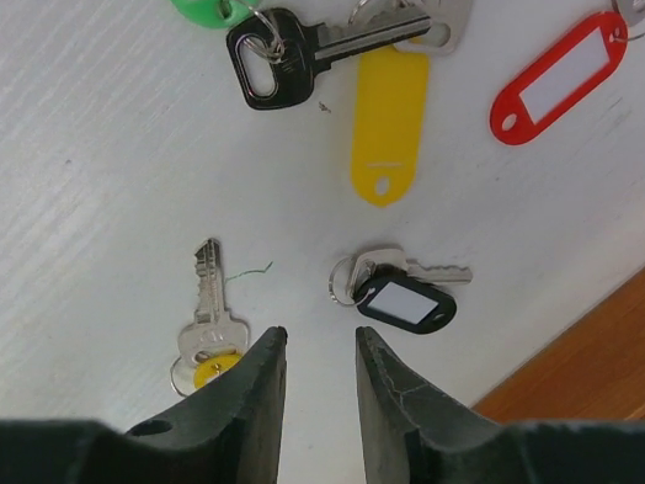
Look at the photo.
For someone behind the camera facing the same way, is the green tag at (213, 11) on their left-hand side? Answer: Yes
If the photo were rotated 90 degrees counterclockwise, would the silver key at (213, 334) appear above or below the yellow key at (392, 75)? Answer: Below
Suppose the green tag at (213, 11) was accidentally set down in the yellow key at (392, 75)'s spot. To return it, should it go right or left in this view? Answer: Left
